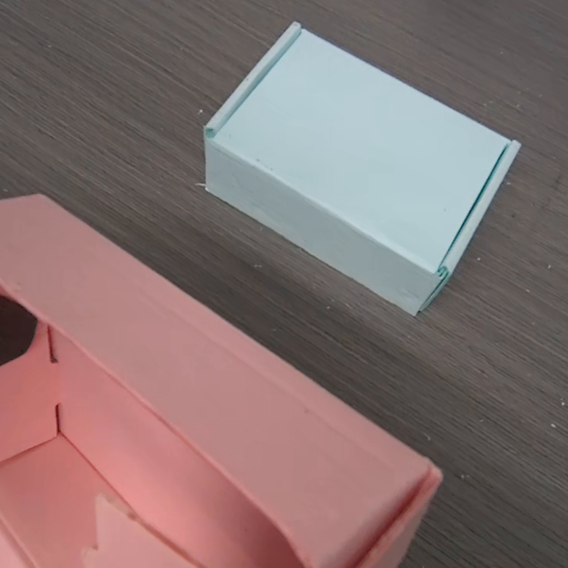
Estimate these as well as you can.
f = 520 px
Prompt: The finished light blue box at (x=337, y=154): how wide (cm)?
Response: About 15.3 cm across.

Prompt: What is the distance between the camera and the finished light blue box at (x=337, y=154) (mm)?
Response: That's 290 mm.

